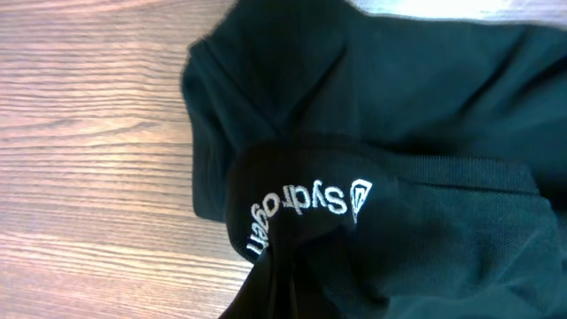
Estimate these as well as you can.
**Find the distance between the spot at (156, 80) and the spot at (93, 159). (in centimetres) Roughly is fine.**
10cm.

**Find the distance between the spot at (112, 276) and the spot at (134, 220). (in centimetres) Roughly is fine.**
8cm.

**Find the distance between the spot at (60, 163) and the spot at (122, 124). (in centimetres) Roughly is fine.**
8cm.

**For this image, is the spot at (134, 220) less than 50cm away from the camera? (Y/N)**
Y.

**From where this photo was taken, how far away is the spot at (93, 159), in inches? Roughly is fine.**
10in.

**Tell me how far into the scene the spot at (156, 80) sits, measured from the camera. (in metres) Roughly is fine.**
0.22m.

